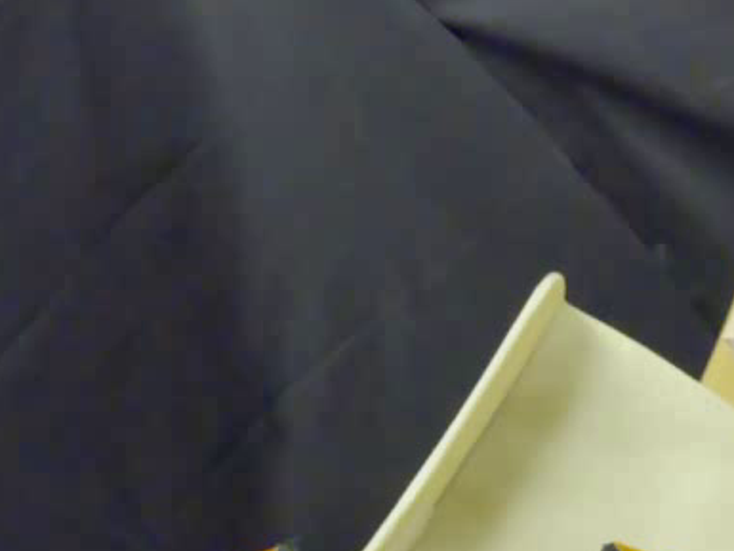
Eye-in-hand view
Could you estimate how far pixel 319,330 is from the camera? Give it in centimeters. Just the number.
92.6

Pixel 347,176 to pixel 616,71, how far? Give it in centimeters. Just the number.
43.6

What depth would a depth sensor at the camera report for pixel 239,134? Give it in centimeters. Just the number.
91.1

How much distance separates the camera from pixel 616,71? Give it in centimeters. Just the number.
78.0

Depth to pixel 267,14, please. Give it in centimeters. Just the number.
90.3

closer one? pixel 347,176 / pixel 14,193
pixel 14,193

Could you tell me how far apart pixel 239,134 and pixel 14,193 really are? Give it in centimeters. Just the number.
36.1

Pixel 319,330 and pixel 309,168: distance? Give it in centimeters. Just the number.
28.0

